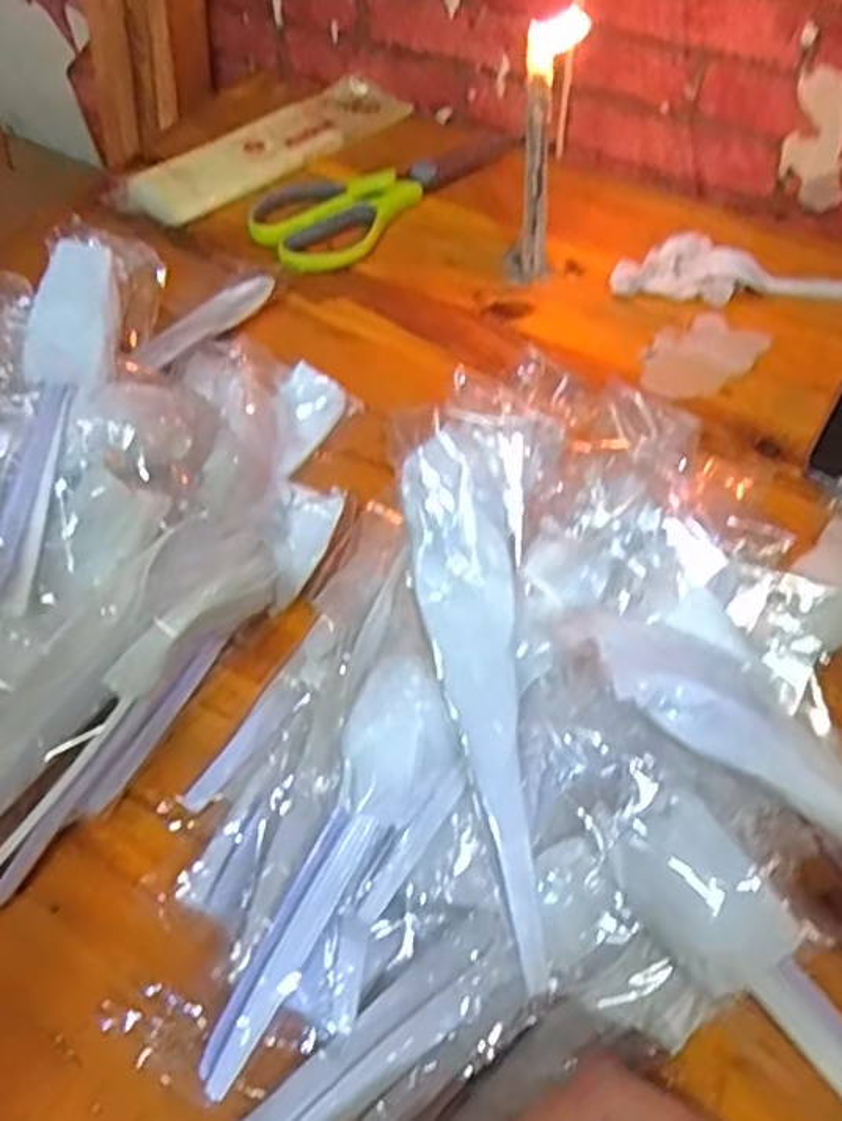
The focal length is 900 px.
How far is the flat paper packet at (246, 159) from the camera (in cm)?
59.3
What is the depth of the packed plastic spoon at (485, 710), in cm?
28.6
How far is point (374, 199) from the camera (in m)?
0.570
